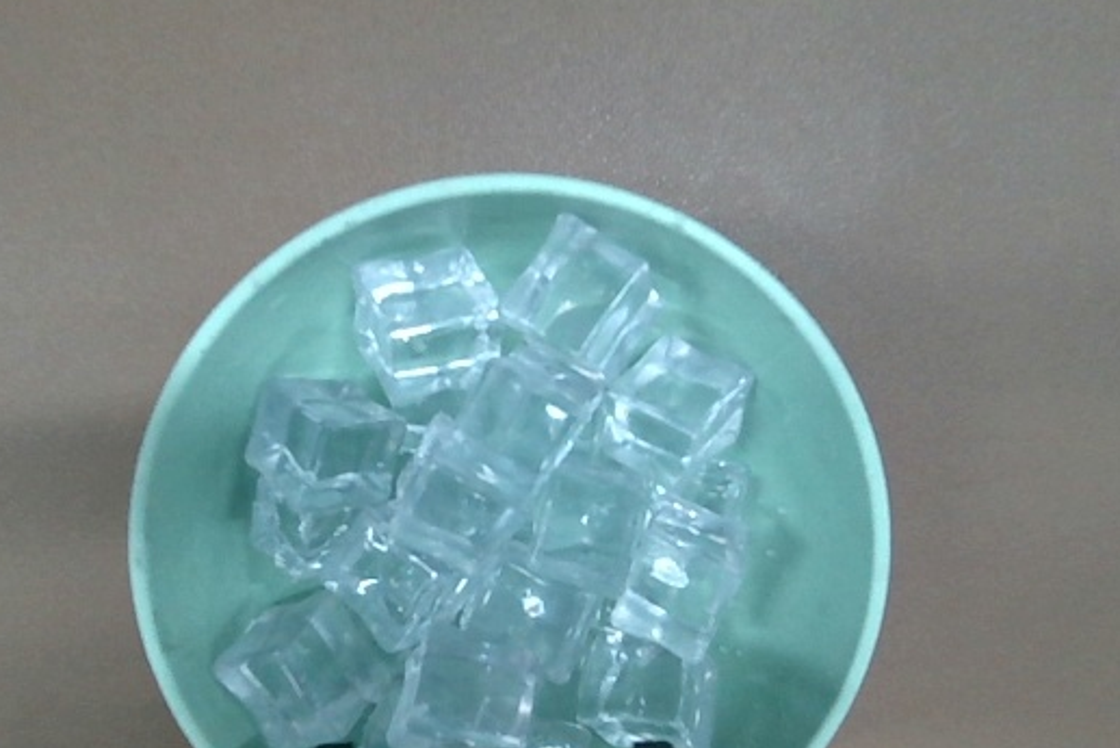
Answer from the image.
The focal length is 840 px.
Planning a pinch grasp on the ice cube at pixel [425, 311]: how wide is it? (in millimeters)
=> 27 millimeters
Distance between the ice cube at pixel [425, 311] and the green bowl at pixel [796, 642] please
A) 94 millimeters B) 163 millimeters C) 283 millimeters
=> A)
